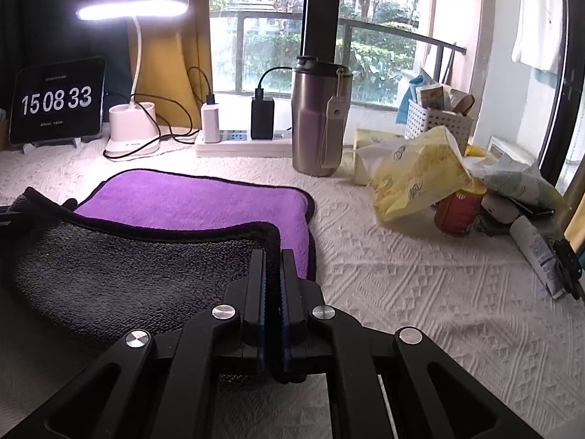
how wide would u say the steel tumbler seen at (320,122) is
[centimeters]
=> 7.9cm
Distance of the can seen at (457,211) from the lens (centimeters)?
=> 27.1cm
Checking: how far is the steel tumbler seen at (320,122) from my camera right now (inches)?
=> 14.4in
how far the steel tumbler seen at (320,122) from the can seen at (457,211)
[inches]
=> 8.2in
